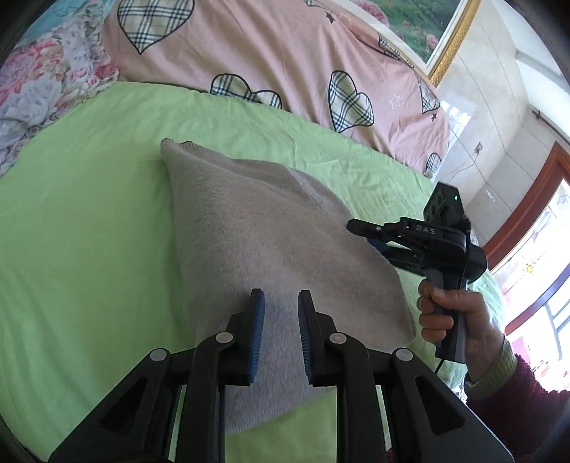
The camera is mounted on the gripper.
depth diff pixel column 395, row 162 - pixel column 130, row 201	20.2 inches
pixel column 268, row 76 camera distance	17.2 inches
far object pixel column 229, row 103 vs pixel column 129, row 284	pixel column 229, row 103
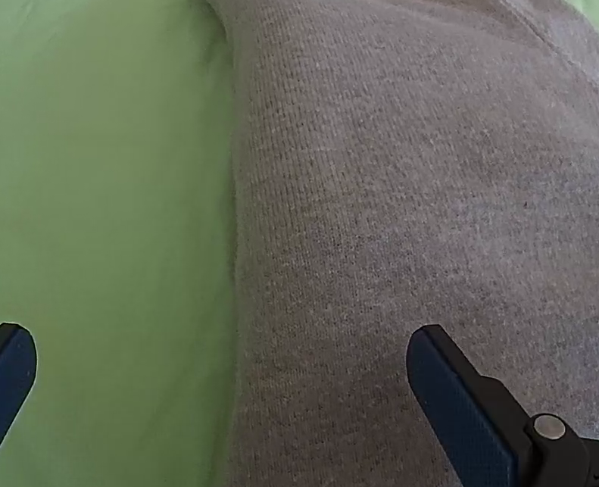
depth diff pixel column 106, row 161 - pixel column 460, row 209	2.7 inches
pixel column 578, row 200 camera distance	6.3 inches
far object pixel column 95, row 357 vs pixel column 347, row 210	pixel column 95, row 357
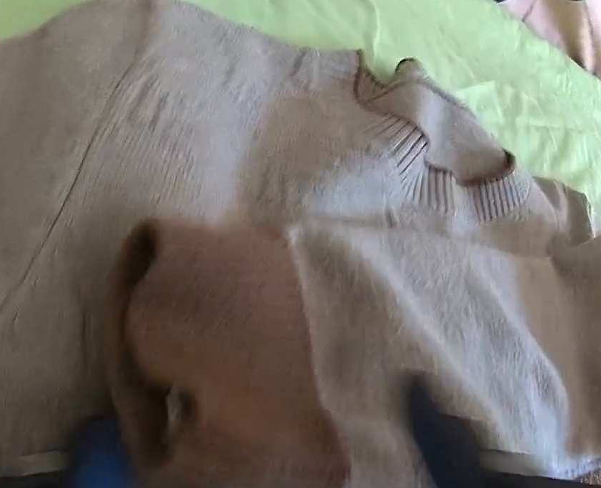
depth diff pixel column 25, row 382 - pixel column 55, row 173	-0.9 inches
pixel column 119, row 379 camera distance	3.7 inches
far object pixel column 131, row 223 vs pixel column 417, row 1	pixel column 417, row 1
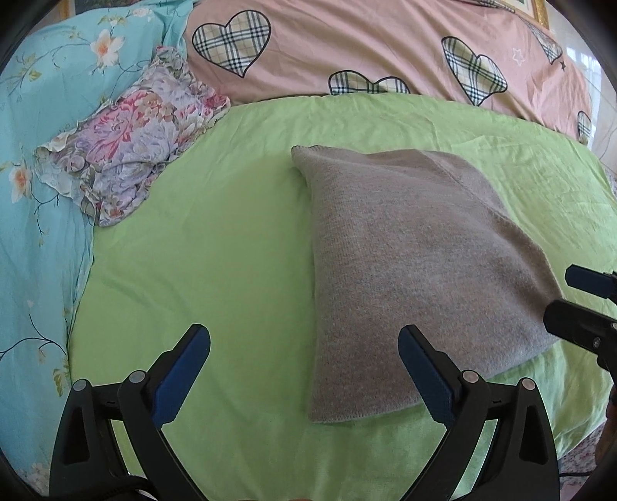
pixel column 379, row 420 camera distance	5.2 inches
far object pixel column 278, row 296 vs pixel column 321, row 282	pixel column 278, row 296
